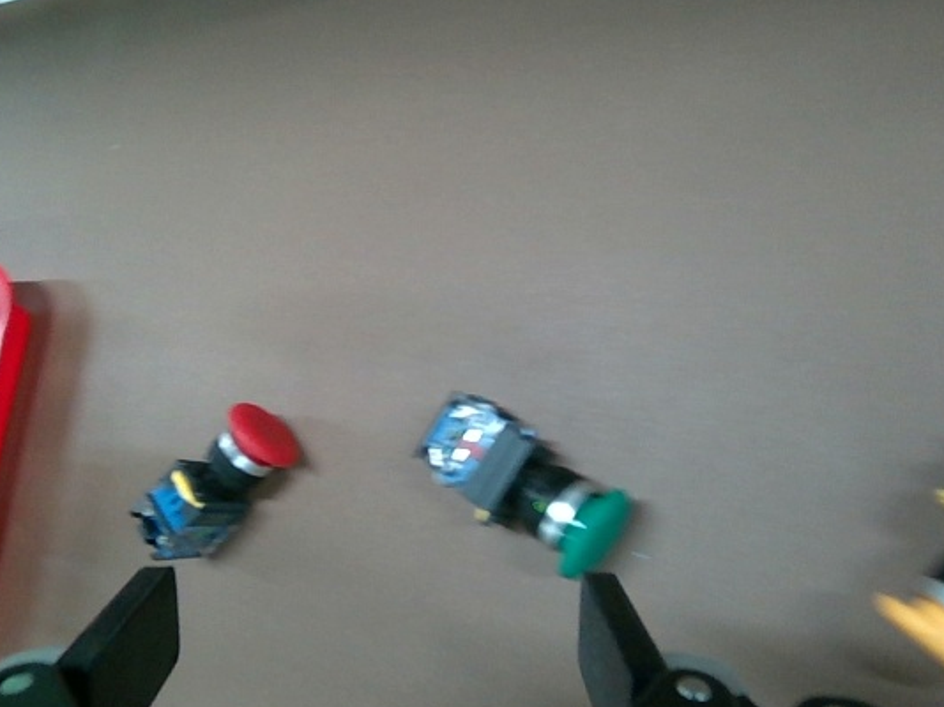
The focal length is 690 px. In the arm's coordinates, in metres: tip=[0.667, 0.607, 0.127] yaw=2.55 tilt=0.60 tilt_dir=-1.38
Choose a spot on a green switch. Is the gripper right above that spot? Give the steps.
Green switch: at (541, 502)
Where the gripper would land: (540, 567)
Gap right in the picture ~ 0.012 m
Gap up in the picture ~ 0.024 m
Picture right, in the arm's axes = (cos(yaw), sin(yaw)) = (cos(2.55), sin(2.55)) = (-0.830, 0.558)
Picture up, in the arm's axes = (-sin(yaw), cos(yaw)) = (-0.558, -0.830)
Move = gap right * picture right + gap up * picture up = 0.012 * (-0.830, 0.558) + 0.024 * (-0.558, -0.830) = (-0.023, -0.013) m
New position = tip + move = (0.667, 0.607) + (-0.023, -0.013) = (0.644, 0.594) m
Length of the move = sqrt((-0.023)**2 + (-0.013)**2) = 0.026 m
Lined up (within 0.02 m)? 0.026 >= 0.02, so no
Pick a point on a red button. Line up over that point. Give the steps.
Red button: at (223, 467)
Where the gripper would land: (540, 567)
Gap right in the picture ~ -0.137 m
Gap up in the picture ~ 0.045 m
Picture right, in the arm's axes = (cos(yaw), sin(yaw)) = (cos(2.55), sin(2.55)) = (-0.830, 0.558)
Picture up, in the arm's axes = (-sin(yaw), cos(yaw)) = (-0.558, -0.830)
Move = gap right * picture right + gap up * picture up = -0.137 * (-0.830, 0.558) + 0.045 * (-0.558, -0.830) = (0.089, -0.114) m
New position = tip + move = (0.667, 0.607) + (0.089, -0.114) = (0.756, 0.493) m
Length of the move = sqrt(0.089**2 + (-0.114)**2) = 0.145 m
Lined up before moving (within 0.02 m)? 0.145 >= 0.02, so no
